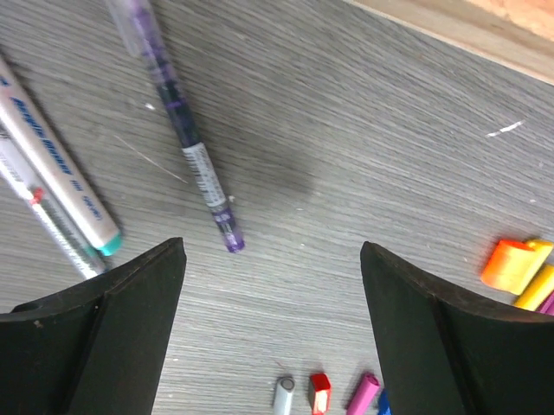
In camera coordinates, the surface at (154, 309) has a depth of 11 centimetres.
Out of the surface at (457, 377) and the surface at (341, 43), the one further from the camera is the surface at (341, 43).
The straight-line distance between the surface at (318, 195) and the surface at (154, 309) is 10 centimetres.
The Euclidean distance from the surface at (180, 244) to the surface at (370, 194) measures 11 centimetres.
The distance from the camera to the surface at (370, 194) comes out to 19 centimetres.
